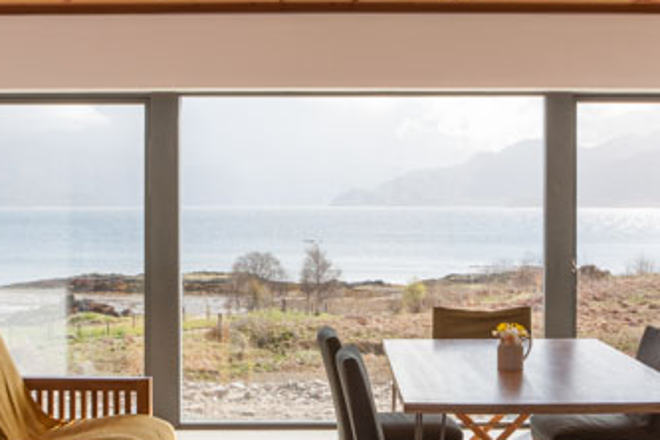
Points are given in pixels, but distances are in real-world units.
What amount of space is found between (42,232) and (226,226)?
1112mm

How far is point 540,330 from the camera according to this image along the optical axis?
5.86 m

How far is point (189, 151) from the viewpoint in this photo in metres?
5.90

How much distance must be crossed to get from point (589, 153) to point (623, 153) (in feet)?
0.67

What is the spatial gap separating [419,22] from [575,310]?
76.4 inches

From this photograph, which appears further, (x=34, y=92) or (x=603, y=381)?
(x=34, y=92)

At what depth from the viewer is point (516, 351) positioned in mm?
3911

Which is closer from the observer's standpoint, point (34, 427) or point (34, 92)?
point (34, 427)

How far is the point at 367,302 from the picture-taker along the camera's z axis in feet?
19.5

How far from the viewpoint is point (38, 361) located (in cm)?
596

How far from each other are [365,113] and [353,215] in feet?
2.02

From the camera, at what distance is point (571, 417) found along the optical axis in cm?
429

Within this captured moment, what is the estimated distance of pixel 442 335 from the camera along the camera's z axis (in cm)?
502

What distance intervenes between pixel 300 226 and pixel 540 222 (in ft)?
4.76

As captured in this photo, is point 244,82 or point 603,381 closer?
point 603,381

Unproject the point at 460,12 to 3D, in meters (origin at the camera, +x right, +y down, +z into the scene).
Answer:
(0.75, -1.18, 5.62)

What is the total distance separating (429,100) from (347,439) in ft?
8.82

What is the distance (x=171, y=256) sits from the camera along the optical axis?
5.83 meters

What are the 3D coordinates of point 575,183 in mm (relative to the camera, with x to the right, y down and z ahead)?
(1478, -220, 5908)

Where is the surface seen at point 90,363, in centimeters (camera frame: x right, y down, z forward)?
(-146, 87, 594)

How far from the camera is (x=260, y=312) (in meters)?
5.91
